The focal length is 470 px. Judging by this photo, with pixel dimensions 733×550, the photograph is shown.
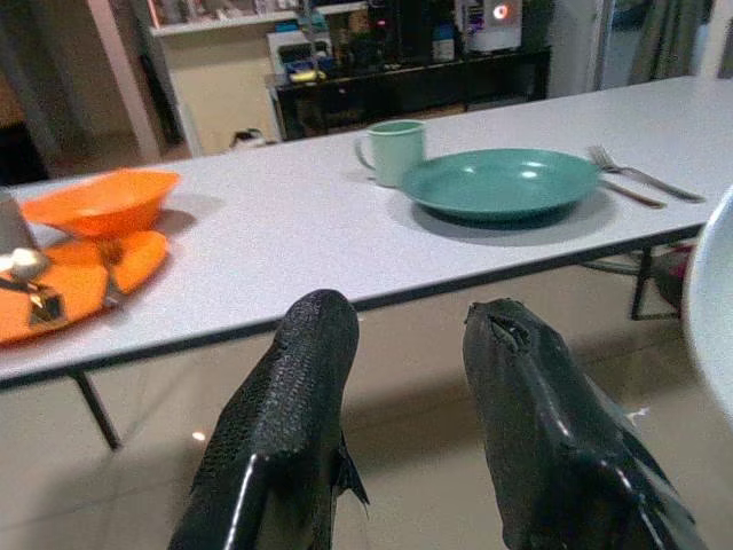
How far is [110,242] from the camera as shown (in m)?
0.555

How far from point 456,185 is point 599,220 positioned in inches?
7.21

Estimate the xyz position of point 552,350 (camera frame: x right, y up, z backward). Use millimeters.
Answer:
(28, -12, -73)

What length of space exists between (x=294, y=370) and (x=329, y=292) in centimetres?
3.1

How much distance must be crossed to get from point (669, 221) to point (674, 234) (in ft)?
0.071

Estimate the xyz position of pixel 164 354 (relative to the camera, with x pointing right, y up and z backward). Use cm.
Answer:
(-16.8, -6.5, -38.3)

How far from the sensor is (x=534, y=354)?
72 mm

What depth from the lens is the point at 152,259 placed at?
0.501m

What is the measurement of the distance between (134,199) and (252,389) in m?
0.695

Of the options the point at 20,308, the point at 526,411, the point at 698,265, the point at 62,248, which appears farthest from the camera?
the point at 62,248

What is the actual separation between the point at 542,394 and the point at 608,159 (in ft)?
2.174

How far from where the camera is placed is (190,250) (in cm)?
54.2

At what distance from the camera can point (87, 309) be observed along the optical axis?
422mm

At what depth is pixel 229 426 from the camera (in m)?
0.062

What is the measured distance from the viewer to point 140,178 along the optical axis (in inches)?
26.82

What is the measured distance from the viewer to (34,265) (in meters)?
0.502

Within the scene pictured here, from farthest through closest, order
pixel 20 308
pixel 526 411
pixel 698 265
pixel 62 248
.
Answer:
pixel 62 248 > pixel 20 308 > pixel 698 265 > pixel 526 411

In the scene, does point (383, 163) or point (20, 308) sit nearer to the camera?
point (20, 308)

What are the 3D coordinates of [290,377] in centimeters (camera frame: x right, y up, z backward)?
(-1.1, -1.5, -6.7)

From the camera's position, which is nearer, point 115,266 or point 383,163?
point 115,266

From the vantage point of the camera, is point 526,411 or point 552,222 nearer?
point 526,411

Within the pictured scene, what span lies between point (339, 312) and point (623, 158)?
0.667 metres

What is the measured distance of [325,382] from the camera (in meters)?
0.069
